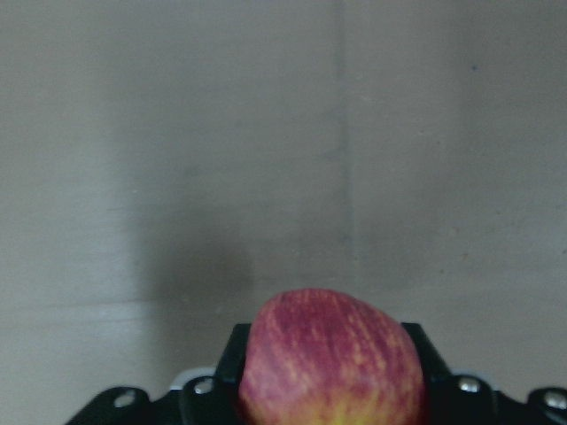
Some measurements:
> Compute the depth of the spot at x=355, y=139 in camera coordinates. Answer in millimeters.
189 millimeters
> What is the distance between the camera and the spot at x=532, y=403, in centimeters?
10.5 centimeters
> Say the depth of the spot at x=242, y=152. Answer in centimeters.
19.1 centimeters
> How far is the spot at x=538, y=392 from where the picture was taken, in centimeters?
10.7 centimeters
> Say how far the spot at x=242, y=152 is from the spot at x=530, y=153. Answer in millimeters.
132 millimeters
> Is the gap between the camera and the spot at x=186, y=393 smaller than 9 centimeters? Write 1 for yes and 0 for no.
0
